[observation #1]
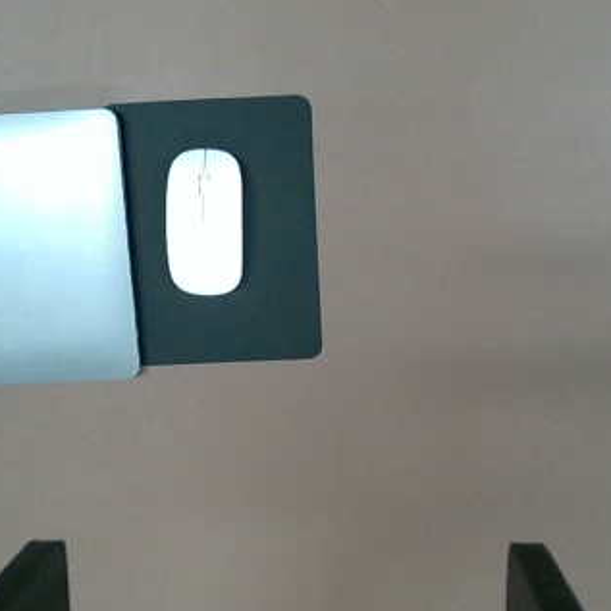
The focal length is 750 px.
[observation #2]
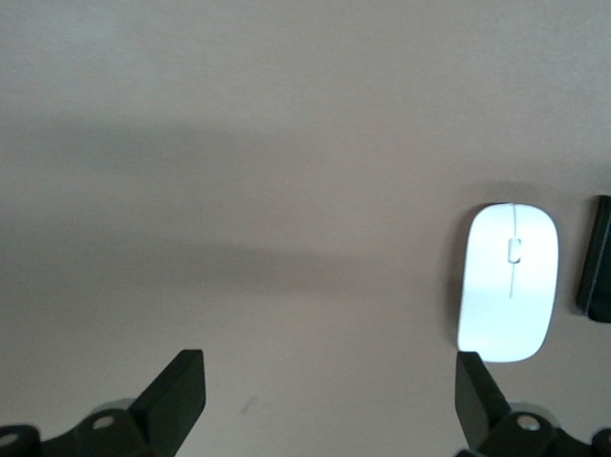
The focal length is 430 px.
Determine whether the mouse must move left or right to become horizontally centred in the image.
left

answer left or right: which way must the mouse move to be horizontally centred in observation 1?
right

